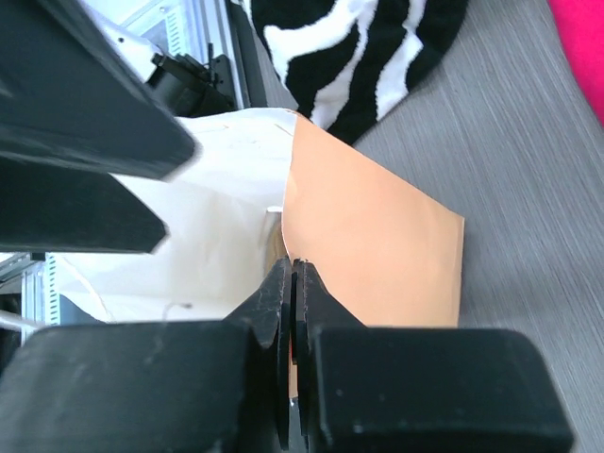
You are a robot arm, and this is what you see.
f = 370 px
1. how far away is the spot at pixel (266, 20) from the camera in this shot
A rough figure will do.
17 inches
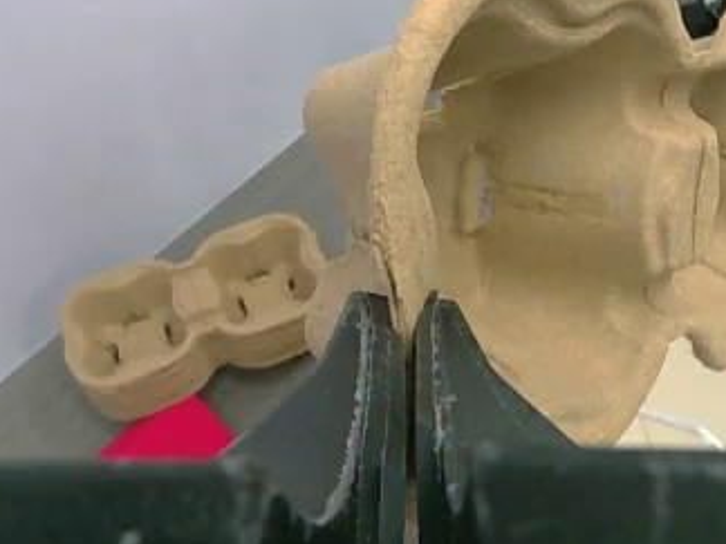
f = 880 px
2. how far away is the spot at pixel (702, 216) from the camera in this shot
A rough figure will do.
8 inches
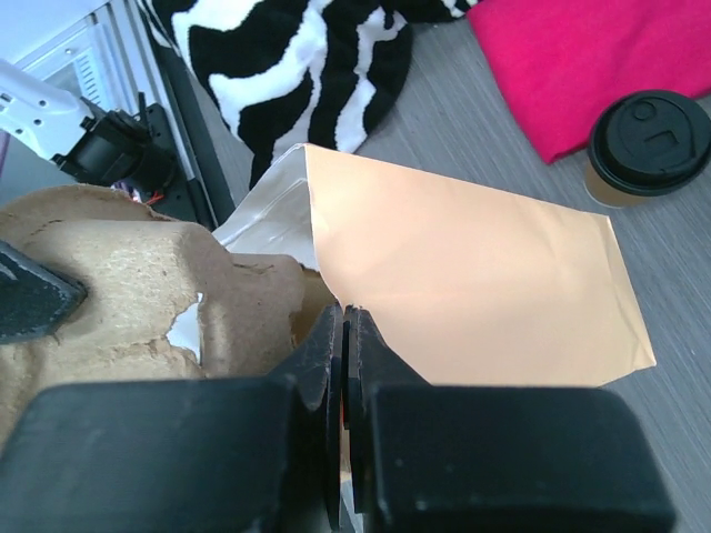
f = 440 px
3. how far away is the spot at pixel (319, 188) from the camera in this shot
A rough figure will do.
7 inches
